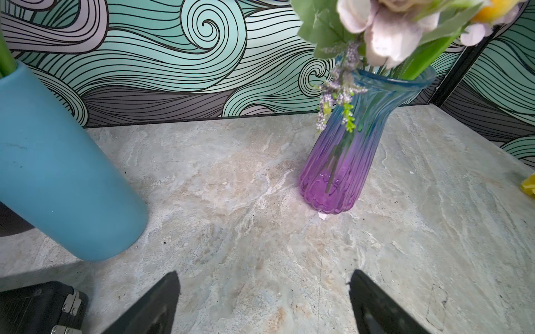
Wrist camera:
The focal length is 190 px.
In the left-right direction, the vase @ (336, 170) is displaced from the claw by 10.4 centimetres to the right.
Along the tool axis, the vase @ (336, 170) sits beyond the tool tip by 17.7 centimetres.
